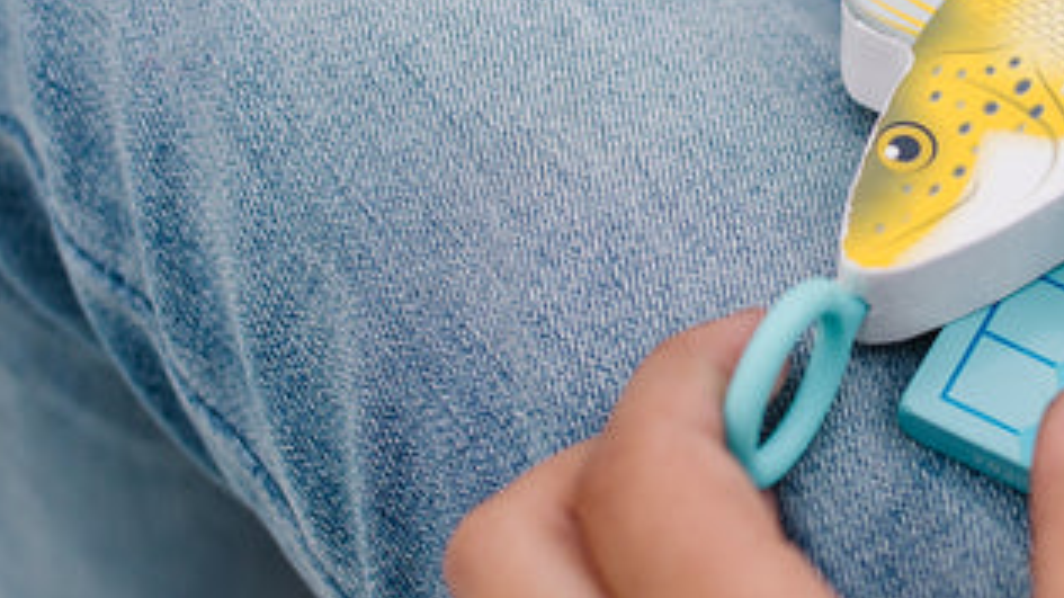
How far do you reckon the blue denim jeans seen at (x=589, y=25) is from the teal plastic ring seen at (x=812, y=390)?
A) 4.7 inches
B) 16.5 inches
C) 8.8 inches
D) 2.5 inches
D
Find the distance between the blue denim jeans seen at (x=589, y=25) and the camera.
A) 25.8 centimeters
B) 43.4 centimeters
B
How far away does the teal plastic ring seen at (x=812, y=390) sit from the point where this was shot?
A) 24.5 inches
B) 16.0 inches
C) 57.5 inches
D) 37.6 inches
B
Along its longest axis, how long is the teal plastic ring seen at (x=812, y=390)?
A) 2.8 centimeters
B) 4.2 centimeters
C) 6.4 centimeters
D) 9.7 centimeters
A
